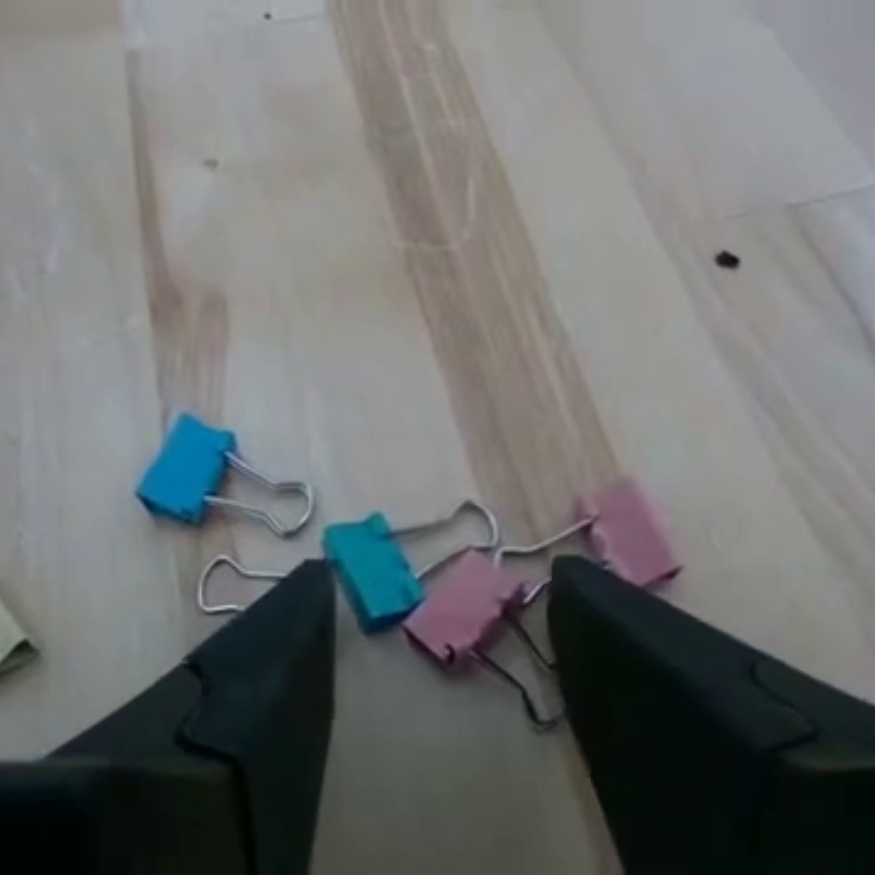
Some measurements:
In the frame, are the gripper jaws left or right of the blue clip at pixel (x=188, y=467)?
Right
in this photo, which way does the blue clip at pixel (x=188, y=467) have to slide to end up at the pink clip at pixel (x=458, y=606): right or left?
Right
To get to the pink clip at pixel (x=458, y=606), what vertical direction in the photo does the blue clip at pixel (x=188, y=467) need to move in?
Down
